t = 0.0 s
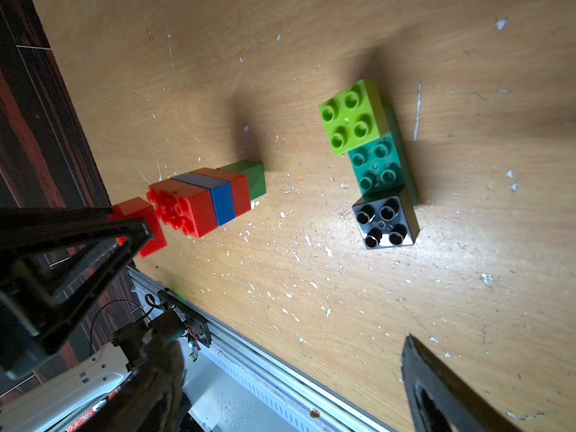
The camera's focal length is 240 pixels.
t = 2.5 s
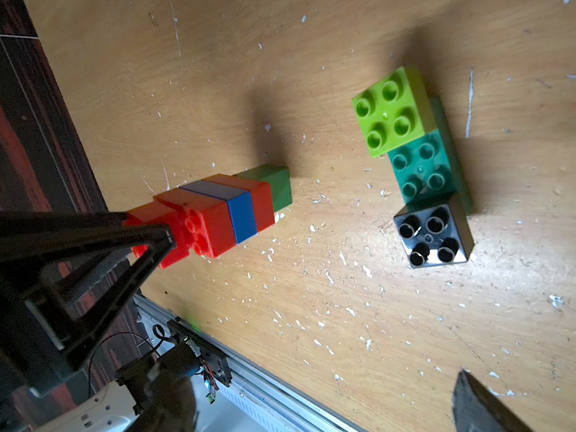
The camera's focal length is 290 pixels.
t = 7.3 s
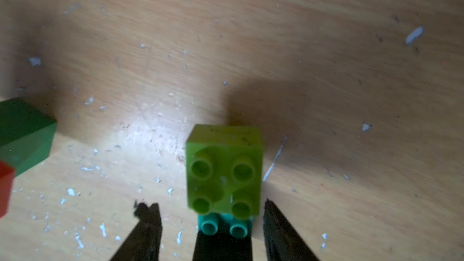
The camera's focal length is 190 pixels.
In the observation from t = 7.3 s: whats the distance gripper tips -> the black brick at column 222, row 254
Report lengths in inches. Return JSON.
{"value_in": 1}
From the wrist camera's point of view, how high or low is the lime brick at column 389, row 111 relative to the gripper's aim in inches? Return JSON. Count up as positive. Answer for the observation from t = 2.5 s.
{"up_in": 3}
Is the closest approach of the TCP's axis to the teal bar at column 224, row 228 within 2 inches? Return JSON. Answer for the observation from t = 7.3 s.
{"value": true}
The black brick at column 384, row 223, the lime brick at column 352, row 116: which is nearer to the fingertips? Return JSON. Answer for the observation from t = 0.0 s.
{"value": "black brick"}
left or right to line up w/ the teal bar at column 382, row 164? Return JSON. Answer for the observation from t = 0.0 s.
{"value": "right"}
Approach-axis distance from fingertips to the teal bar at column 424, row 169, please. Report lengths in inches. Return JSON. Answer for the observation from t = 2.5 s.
{"value_in": 4}
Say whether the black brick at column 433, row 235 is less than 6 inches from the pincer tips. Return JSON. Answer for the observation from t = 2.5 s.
{"value": true}
